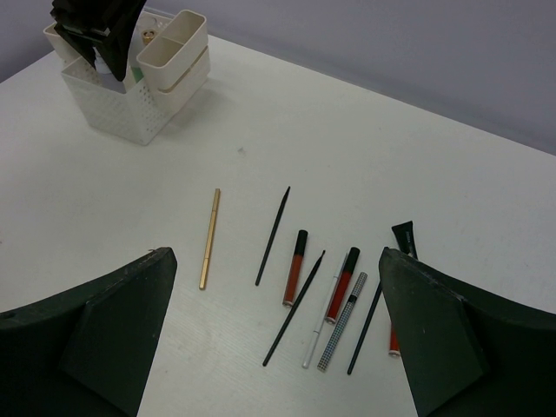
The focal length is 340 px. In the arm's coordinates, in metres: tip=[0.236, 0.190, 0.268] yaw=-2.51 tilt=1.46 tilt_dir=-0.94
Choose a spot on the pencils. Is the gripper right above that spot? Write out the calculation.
Pencils: at (301, 293)
Where the gripper would land: (270, 367)
Gap right in the image ≈ 0.038 m
Gap up in the image ≈ 0.084 m
Image right, in the arm's axes = (cos(yaw), sin(yaw)) = (cos(-2.51), sin(-2.51)) = (-0.807, -0.590)
Image up, in the arm's axes = (-sin(yaw), cos(yaw)) = (0.590, -0.807)
Move = gap right × image right + gap up × image up = 0.038 × (-0.807, -0.590) + 0.084 × (0.590, -0.807) = (0.019, -0.090) m
Goal = tip + move = (0.236, 0.190) + (0.019, -0.090) = (0.255, 0.100) m
Length of the move = √(0.019² + (-0.090)²) = 0.092 m
Lined up (within 0.02 m)? 0.092 ≥ 0.02, so no
